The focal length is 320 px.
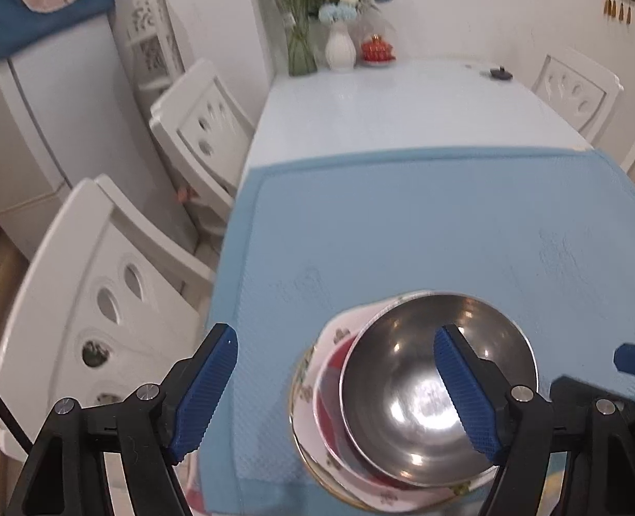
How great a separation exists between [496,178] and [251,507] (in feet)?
1.752

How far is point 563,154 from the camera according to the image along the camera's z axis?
453 mm

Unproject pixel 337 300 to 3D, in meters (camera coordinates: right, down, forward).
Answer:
(0.021, 0.046, 0.341)

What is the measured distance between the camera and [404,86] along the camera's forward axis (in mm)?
719

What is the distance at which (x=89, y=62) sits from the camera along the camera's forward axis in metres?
0.648

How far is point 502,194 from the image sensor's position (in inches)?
16.10

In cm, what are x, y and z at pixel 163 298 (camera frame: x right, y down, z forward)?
(-21.7, 5.8, 40.8)

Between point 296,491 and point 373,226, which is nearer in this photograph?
point 296,491

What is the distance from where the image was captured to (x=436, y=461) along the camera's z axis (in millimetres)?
141

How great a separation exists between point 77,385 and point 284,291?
0.856ft

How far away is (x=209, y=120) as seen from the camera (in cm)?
60.8

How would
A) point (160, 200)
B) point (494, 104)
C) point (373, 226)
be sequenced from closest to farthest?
point (373, 226)
point (494, 104)
point (160, 200)

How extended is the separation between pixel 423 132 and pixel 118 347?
2.003ft

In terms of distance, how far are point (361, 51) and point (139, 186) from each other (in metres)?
0.891

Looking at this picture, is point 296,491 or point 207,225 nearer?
point 296,491

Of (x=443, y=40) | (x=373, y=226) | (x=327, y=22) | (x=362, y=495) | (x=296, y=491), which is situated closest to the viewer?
(x=362, y=495)

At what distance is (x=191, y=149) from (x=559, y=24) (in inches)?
51.43

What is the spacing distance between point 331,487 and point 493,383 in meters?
0.188

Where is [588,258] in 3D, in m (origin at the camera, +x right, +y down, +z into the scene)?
(0.369, 0.006, 0.317)

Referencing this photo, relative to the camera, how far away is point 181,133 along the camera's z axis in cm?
49.5

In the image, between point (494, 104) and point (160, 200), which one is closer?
point (494, 104)

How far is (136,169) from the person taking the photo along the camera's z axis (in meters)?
0.981

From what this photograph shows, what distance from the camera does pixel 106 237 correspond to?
33.7 centimetres
